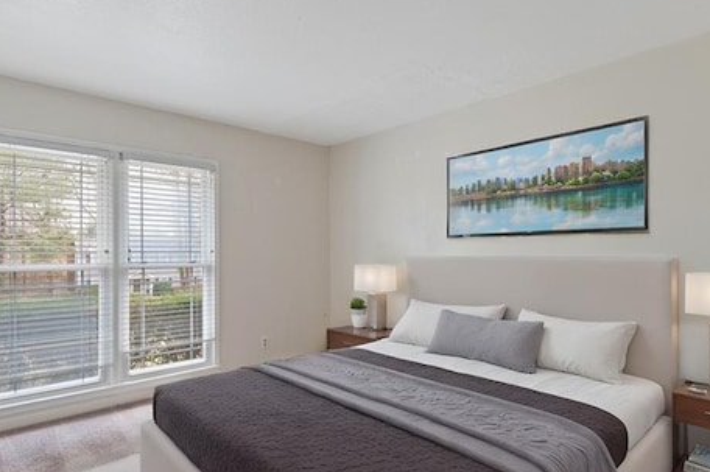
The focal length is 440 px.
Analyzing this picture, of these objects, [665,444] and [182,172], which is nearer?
[665,444]

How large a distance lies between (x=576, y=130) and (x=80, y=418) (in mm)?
4269

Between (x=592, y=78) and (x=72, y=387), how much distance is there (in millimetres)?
4474

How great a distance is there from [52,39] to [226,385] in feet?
7.50

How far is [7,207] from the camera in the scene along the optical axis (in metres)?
3.02

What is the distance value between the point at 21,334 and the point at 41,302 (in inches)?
10.1

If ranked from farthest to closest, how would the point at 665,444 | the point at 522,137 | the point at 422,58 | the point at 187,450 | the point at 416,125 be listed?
the point at 416,125 > the point at 522,137 > the point at 422,58 > the point at 665,444 > the point at 187,450

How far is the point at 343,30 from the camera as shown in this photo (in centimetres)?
259

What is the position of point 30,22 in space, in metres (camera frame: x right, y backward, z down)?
(-1.80, -2.37, -1.18)

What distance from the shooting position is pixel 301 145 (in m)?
4.93

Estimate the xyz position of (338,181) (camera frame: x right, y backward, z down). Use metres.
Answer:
(-0.20, -5.07, -0.61)

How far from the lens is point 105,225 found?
3.47m

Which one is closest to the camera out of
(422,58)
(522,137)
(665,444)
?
(665,444)

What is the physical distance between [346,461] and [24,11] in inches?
107

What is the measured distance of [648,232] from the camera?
2.98m

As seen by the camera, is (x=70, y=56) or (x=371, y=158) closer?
(x=70, y=56)

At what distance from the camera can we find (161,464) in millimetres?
2060

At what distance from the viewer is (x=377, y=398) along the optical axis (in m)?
2.19

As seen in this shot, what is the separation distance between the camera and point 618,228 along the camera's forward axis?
10.1 ft

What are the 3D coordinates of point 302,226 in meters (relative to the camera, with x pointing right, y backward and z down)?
(-0.59, -4.87, -0.10)

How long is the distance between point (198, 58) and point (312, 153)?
225 centimetres

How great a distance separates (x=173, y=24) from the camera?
8.00 ft
